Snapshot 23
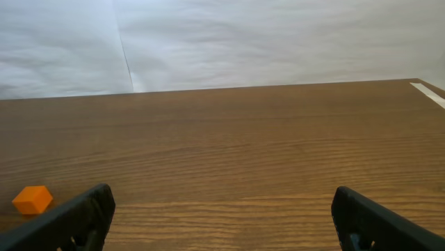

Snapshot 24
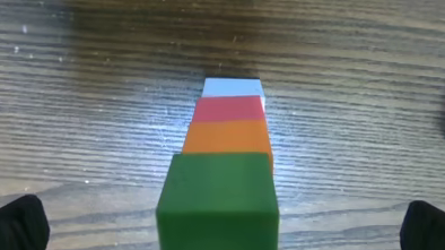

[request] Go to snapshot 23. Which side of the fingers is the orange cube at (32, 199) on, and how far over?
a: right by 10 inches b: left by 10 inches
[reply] b: left by 10 inches
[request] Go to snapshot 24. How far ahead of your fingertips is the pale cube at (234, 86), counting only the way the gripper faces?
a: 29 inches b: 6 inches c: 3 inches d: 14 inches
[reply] c: 3 inches
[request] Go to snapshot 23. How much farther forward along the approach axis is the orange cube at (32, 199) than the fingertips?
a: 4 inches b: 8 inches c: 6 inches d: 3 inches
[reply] c: 6 inches
